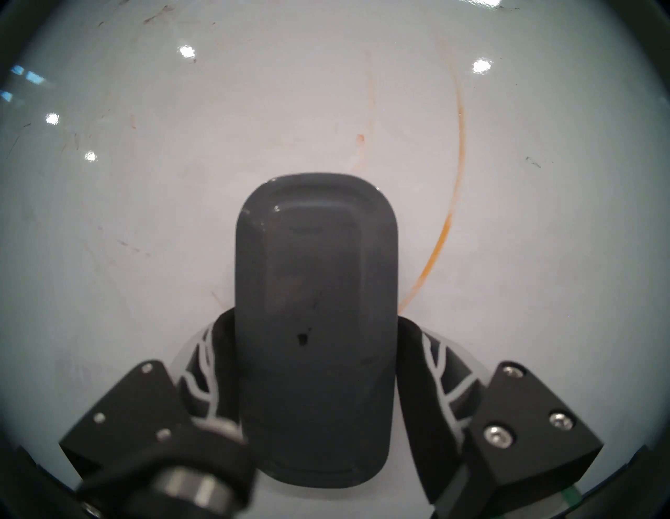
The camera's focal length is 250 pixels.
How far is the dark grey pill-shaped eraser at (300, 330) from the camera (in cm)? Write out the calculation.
True size ≈ 6.0 cm
Edge pixels: (235, 330), (397, 330)
Apparent size = 397 - 235 = 162 px
Distance from the camera = focal length * true size / apparent size = 250 * 6.0 / 162 = 9.3 cm
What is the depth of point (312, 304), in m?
0.089
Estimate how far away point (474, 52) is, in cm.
10.4
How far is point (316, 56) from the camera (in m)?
0.105
